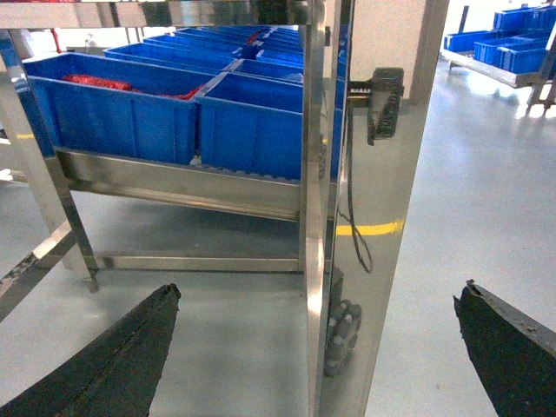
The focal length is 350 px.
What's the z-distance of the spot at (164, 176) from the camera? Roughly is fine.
34 inches.
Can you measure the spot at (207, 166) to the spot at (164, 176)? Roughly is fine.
4 inches.
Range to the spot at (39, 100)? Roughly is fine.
32 inches.
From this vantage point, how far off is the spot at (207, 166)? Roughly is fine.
35 inches.
